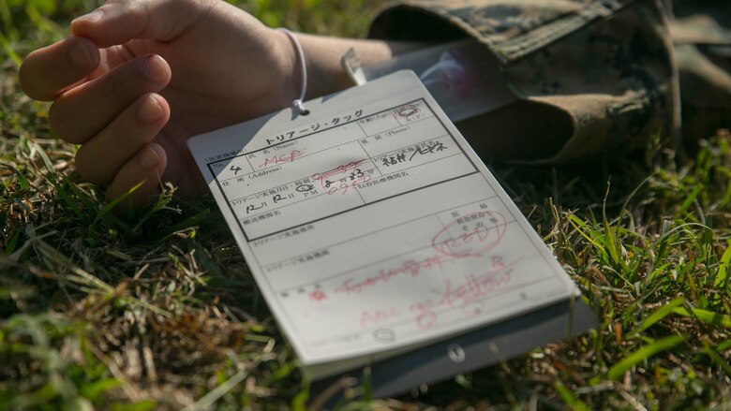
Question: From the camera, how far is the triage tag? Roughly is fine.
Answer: 0.43 metres

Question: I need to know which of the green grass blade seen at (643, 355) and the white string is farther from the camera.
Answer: The white string

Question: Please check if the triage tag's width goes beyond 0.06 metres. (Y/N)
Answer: Y

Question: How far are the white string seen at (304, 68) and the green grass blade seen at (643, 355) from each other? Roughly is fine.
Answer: 0.22 metres

